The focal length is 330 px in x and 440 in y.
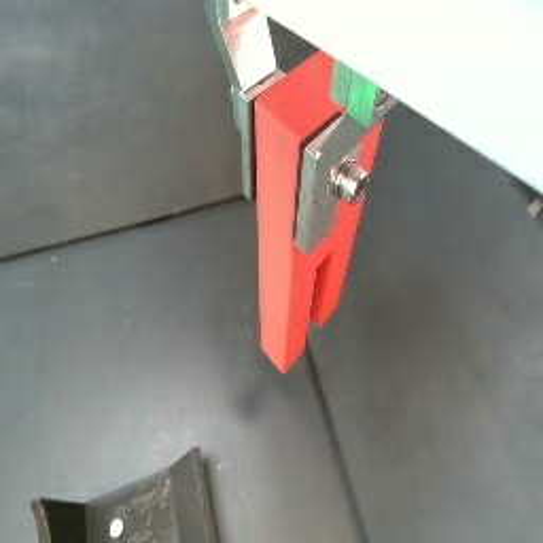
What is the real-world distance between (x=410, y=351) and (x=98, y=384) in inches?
11.24

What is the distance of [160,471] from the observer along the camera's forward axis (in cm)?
28.7

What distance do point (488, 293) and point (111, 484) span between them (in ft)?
1.073

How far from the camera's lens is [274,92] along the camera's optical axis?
128 mm

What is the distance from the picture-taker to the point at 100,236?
382 mm

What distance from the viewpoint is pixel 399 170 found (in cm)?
29.8

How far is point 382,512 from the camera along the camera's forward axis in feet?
0.876

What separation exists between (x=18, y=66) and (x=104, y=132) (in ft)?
0.282

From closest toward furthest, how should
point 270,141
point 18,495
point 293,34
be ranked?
1. point 270,141
2. point 18,495
3. point 293,34

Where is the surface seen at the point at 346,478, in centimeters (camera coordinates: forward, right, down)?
(29.8, 7.4, 13.8)

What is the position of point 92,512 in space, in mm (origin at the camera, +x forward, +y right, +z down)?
(272, -143, 148)

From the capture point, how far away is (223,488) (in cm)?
29.0

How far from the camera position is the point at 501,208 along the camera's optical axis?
243 mm

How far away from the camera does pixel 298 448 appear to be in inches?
12.03

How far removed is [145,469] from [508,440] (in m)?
0.283

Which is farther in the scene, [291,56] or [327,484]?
[291,56]

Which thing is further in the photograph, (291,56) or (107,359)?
(291,56)

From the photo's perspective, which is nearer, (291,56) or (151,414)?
(151,414)

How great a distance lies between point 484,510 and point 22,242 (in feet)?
1.510

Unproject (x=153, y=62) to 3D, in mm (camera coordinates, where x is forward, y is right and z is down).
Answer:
(347, -117, -167)

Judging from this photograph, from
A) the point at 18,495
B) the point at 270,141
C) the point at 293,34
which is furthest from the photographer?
the point at 293,34

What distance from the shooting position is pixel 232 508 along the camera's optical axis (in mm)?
284

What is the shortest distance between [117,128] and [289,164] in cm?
29.5
